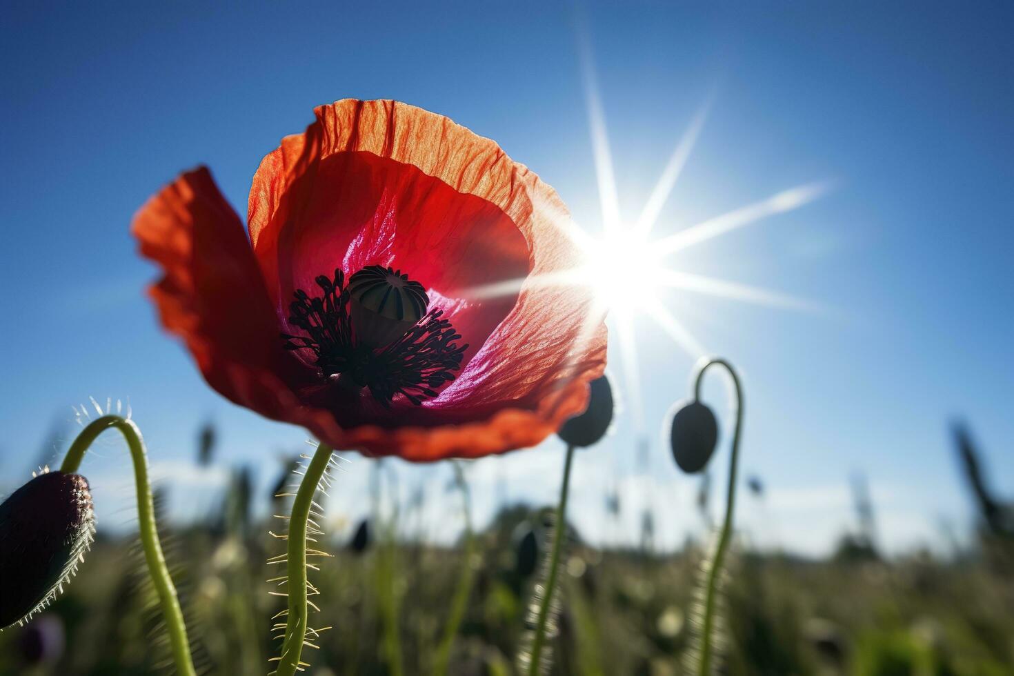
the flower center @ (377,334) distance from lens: 6.0 inches
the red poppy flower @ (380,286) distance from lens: 5.7 inches
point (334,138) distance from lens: 5.6 inches
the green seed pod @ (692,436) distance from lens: 7.9 inches
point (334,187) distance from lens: 5.7 inches
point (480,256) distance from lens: 6.3 inches
